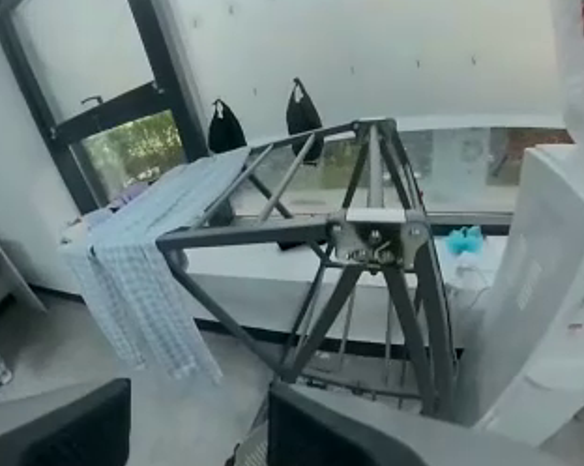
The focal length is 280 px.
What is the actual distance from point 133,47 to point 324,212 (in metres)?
1.040

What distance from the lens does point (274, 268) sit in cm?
105.5

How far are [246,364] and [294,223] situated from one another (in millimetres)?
1012

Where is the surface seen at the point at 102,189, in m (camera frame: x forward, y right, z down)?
(1.421, -1.114, -0.279)

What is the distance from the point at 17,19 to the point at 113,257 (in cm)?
162.2

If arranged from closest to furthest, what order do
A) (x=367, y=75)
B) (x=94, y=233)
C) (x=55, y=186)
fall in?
(x=94, y=233) < (x=367, y=75) < (x=55, y=186)

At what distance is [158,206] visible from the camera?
0.505 m

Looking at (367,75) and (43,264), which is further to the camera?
(43,264)

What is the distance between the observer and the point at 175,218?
1.390ft

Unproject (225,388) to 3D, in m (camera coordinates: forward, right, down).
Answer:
(1.025, -0.239, 0.630)

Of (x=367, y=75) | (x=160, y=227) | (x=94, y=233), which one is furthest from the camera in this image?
(x=367, y=75)

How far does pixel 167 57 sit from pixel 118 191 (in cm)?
88.0

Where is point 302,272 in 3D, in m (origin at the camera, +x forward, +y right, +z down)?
(1.019, 0.039, 0.139)

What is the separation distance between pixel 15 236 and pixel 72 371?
1.081 meters

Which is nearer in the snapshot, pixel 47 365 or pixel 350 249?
pixel 350 249

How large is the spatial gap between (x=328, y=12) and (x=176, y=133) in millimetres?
736

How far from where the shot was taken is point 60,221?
1264 mm

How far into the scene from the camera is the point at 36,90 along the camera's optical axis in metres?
1.010

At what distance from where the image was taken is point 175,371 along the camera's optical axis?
526mm

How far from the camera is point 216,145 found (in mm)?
1075

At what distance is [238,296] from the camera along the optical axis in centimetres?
109.5

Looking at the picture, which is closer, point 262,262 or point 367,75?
point 367,75

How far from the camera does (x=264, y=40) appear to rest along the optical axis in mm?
892
